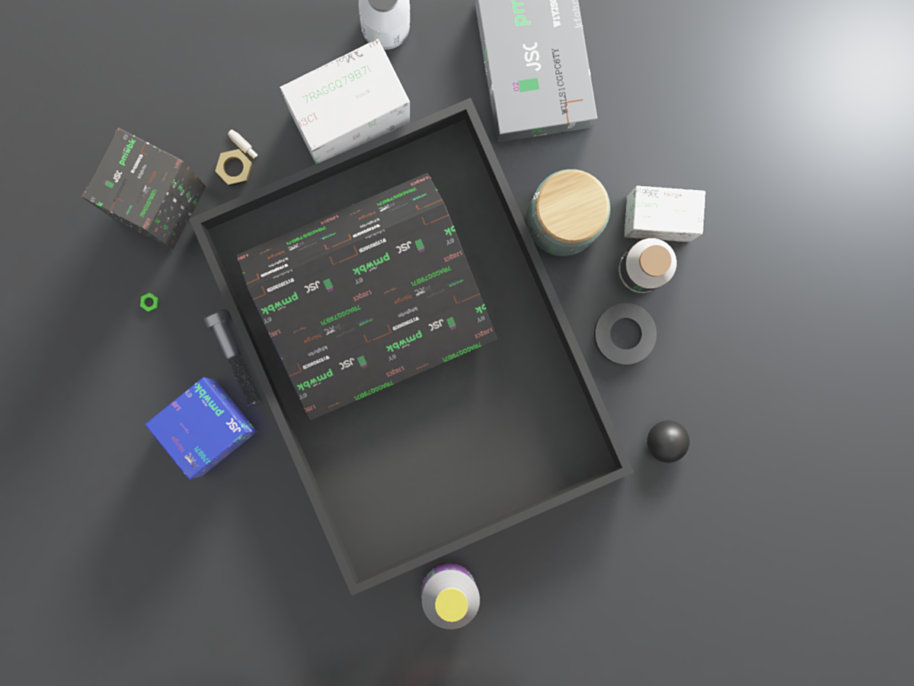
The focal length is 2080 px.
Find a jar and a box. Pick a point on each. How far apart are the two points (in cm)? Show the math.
Jar: pixel (567, 213), depth ≈ 197.4 cm
Box: pixel (145, 188), depth ≈ 189.6 cm
Difference in the image plane ≈ 39.0 cm
Depth difference = 197.4 - 189.6 = 7.8 cm
Distance = √(difference in the image plane² + depth difference²) = √(39.0² + 7.8²) = 39.8 cm
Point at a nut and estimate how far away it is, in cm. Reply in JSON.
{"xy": [145, 298], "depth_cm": 209.1}
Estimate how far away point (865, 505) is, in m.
2.107
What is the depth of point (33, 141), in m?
2.103
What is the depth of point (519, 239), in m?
2.073
